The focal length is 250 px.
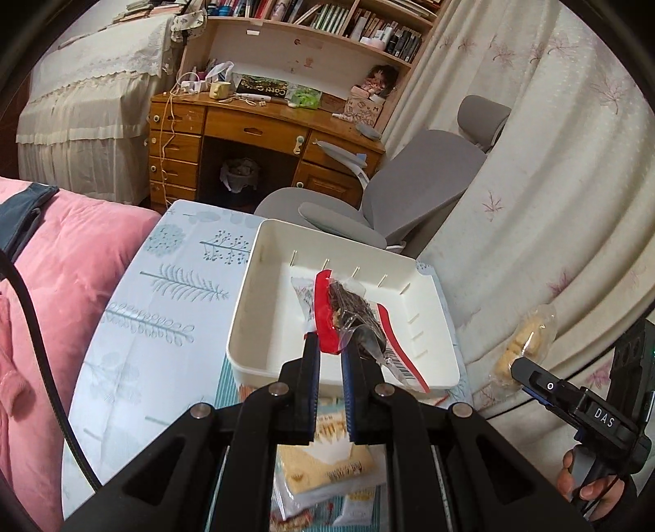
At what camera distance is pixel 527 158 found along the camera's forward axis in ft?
1.150

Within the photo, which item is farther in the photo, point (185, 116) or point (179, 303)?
point (185, 116)

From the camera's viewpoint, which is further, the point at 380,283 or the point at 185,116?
the point at 185,116

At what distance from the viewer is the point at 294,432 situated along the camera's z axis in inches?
2.46

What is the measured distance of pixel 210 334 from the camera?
333mm

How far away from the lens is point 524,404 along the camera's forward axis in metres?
0.296

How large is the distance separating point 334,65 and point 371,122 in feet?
1.482

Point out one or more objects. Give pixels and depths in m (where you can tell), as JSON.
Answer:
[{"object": "curtain", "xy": [553, 183]}, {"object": "wooden desk", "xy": [254, 131], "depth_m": 0.982}, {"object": "pink quilt", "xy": [61, 287]}, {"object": "pale blue leaf-print cloth", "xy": [164, 307], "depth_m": 0.328}, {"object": "grey chair", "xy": [388, 192], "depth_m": 0.854}, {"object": "white bin", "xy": [262, 262]}]

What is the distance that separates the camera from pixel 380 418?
0.066 metres

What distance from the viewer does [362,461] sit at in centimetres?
23.1

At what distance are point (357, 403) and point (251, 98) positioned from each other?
4.393ft

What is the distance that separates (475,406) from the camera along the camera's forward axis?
15.49 inches

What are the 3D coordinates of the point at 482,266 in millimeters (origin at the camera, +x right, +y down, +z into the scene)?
(362, -26, 506)

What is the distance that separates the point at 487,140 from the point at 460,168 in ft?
0.552

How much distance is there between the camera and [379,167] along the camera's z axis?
1.101m

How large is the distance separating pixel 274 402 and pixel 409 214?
0.704 meters

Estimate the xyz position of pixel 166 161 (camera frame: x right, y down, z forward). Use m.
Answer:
(-0.850, -0.621, 1.045)

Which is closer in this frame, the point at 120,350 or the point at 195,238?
the point at 120,350
